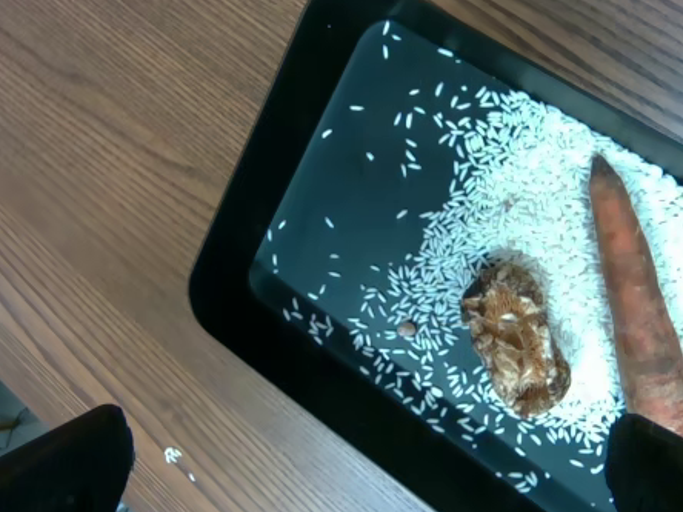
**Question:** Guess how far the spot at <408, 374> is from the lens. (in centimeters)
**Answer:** 26.4cm

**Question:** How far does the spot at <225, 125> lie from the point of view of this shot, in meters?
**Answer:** 0.282m

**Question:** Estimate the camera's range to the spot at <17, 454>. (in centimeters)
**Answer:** 7.4cm

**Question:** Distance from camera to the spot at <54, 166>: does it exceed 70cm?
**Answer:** no

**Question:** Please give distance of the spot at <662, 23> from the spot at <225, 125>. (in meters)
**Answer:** 0.214m

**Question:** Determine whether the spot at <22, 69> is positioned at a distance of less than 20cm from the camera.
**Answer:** no

